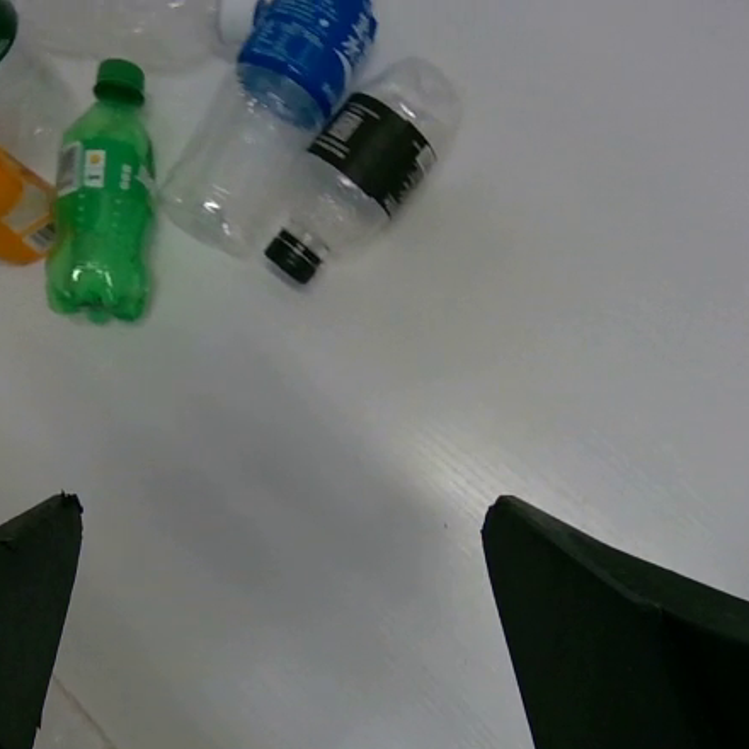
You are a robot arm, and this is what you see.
Which side of the image would the dark label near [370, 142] move toward on its way to the green bottle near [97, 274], the left or the right? Answer: left
To get to the dark label, does the green bottle need to travel up or down in the frame? Answer: up
